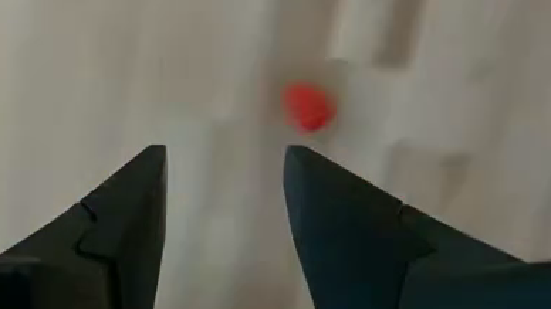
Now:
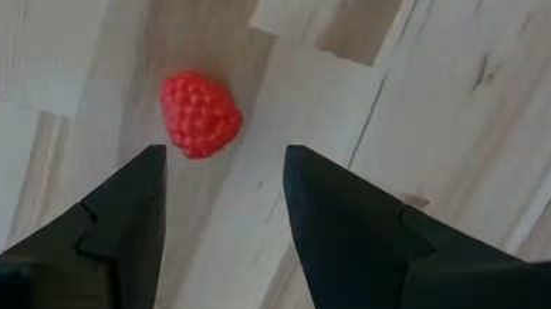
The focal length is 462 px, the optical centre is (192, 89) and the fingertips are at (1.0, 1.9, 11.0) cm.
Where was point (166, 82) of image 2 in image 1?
[285, 92]
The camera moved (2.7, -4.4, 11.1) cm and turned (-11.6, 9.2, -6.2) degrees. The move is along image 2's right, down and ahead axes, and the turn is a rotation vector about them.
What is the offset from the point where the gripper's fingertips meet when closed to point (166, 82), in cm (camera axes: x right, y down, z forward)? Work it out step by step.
Same point in image 1: (285, 92)
Lens distortion: small
With the camera's turn undone = (285, 92) rotated by (11.6, -9.2, 6.2) degrees = (215, 4)
Shift in y = 4 − 82 = -78 px
Pixels from centre = 4 − 89 = -85 px
Depth = (focal length × move down − pixels from centre × move ahead) ÷ shift = (462 × (-4.4) − (-85) × 11.1) ÷ (-78) = (-2032.8 − (-943.5)) ÷ (-78) = -1089.3 ÷ (-78) = 14.0 cm
Right of the camera = (x − centre x) × depth ÷ focal length = (166 − 192) × 14.0 ÷ 462 = -0.8 cm
Down from the camera = (y − centre y) × depth ÷ focal length = (82 − 89) × 14.0 ÷ 462 = -0.2 cm
Offset = (right, down, depth) − fingertips = (-0.8, -0.2, 14.0) − (1.0, 1.9, 11.0) = (-1.8, -2.1, 3.0) cm
Is that point where the fingertips would close? no
